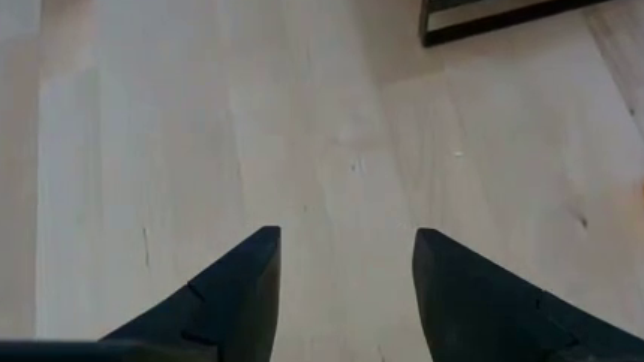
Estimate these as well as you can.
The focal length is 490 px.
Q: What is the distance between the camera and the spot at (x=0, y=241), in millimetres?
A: Around 311 millimeters
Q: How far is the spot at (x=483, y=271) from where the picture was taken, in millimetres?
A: Around 84 millimeters
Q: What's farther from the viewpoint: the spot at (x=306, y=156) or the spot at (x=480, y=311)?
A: The spot at (x=306, y=156)
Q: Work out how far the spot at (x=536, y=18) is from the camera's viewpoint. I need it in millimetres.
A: Around 316 millimeters
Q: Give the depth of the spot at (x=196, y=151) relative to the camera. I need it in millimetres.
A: Around 315 millimeters
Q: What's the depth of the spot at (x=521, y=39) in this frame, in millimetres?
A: Around 312 millimeters
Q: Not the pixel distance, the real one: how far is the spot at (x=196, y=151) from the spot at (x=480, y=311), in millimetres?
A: Around 264 millimeters
